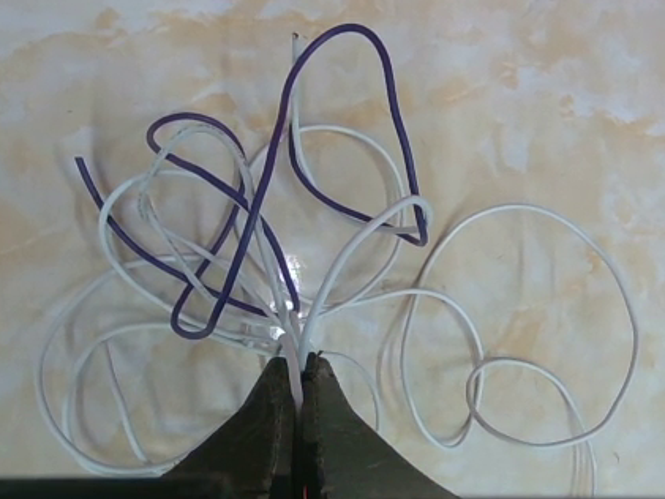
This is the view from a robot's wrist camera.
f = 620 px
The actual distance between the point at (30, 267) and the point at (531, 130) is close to 6.9 in.
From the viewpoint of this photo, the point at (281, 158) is 7.4 in away.
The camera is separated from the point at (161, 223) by 6.8 in.
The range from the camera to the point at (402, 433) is 8.1 in.
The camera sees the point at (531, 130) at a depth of 9.2 in.
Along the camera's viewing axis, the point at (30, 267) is 6.2 in out.
